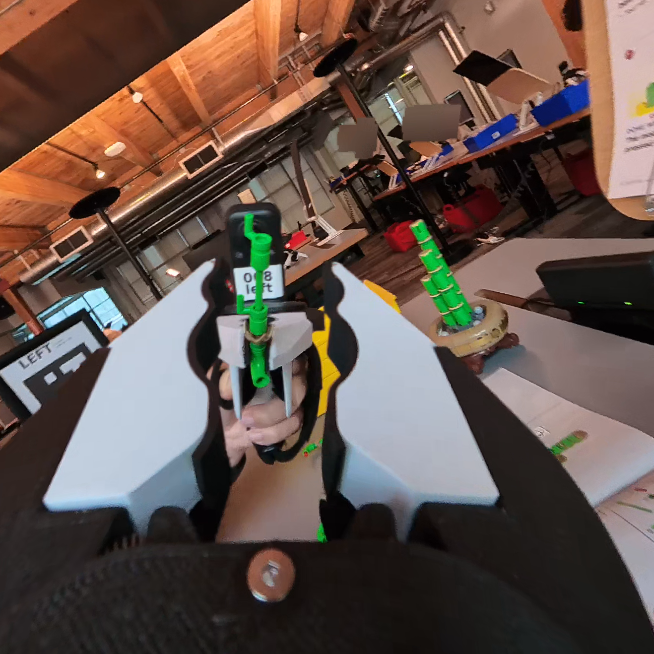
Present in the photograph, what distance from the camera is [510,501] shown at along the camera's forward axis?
0.069m

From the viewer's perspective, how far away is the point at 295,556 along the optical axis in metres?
0.055

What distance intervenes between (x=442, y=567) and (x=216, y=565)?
0.094 feet

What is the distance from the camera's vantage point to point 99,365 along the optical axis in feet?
0.273

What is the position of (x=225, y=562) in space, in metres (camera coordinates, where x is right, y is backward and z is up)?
(-0.014, -0.053, -0.030)

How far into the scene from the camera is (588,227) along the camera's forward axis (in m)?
2.588

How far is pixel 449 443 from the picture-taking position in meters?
0.076

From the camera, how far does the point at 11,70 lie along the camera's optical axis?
7.662ft

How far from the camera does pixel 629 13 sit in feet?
0.978

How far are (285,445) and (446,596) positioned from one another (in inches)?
10.44

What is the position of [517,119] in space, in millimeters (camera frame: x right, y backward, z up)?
(1228, -2739, 1393)

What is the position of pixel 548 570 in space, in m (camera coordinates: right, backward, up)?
(0.029, -0.061, -0.032)

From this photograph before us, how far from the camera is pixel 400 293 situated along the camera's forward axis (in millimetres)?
3553

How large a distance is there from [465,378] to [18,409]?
3.306 ft

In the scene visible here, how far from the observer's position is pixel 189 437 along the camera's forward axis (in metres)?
0.071
